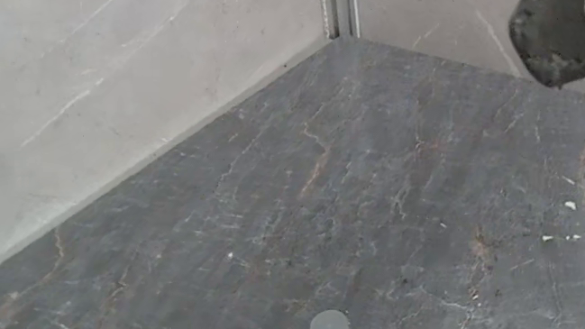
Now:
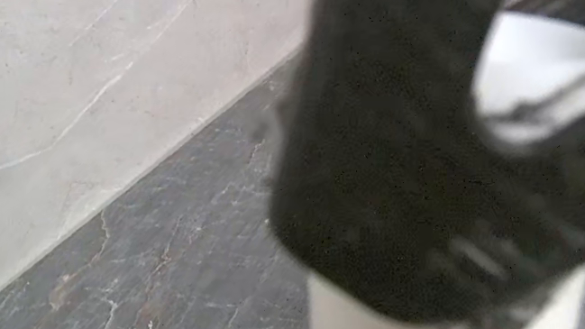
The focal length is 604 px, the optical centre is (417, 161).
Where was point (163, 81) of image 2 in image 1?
[132, 99]
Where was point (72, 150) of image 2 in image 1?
[31, 161]
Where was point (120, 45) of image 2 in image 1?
[93, 60]
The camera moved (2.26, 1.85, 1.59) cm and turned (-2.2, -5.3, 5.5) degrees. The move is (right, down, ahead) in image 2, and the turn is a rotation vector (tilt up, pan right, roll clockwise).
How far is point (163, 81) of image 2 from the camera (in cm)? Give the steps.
Same point in image 1: (132, 99)
Lens distortion: small, but non-square pixels can throw off triangulation
Depth by eye ≈ 60.9 cm
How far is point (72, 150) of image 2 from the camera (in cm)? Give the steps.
Same point in image 1: (31, 161)
Lens distortion: small
Without the rotation = (31, 161) rotated by (2.2, 5.3, -5.5) degrees = (106, 171)
Disparity in x = 106 - 72 = 34 px
Pixels from centre = 106 - 417 = -311 px
Depth = (focal length * move right - pixels from centre * move ahead) / disparity = (604 * 2.26 - (-311) * 1.59) / 34 = (1365.04 - (-494.49)) / 34 = 1859.53 / 34 = 54.7 cm
